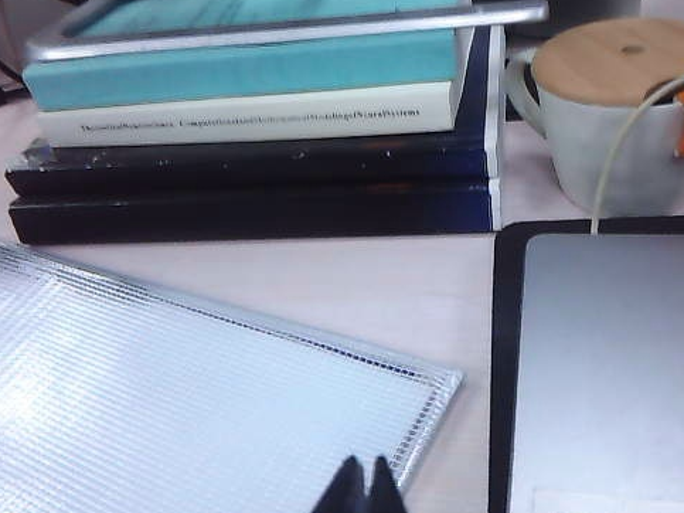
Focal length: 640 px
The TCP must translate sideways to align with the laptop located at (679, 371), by 10 centimeters to the right.
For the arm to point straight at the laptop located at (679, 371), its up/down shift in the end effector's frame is 9 centimeters down.
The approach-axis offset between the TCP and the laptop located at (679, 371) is 11 centimeters.
